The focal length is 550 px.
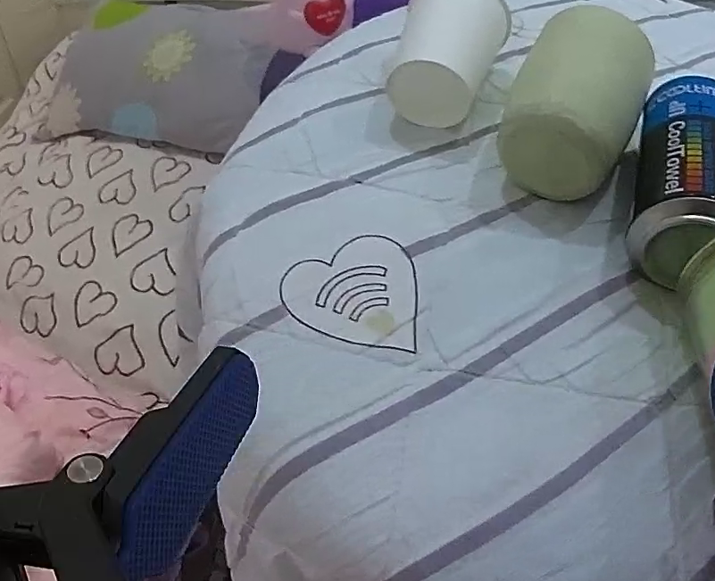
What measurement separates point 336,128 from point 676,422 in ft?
0.802

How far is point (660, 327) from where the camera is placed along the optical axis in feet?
0.725

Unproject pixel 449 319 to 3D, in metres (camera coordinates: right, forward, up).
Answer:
(0.039, 0.236, -0.013)

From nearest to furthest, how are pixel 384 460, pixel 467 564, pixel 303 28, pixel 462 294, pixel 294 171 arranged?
pixel 467 564, pixel 384 460, pixel 462 294, pixel 294 171, pixel 303 28

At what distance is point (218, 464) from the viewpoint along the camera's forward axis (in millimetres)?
103

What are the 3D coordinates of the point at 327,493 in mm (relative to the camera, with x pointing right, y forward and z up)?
(-14, 201, -78)

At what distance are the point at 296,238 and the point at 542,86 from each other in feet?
0.467

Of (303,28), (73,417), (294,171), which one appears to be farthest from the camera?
(303,28)

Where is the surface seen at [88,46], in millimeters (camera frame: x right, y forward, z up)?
(-623, 1029, 489)

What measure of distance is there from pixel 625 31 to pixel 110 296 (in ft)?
2.584

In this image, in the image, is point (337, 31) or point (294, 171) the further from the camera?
point (337, 31)

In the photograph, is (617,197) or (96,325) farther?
(96,325)

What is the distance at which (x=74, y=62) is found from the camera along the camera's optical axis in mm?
1036

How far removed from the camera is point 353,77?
0.352 meters

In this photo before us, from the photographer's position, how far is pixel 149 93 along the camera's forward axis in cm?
96.4

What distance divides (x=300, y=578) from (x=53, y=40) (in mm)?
1893

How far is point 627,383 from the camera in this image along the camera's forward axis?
8.17 inches

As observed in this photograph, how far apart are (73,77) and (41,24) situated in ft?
2.624

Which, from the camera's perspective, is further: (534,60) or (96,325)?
(96,325)

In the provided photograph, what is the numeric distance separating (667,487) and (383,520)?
10.7cm

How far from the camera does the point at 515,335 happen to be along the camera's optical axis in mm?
228

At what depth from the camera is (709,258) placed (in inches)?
7.21

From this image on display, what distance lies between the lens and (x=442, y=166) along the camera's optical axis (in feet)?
0.968
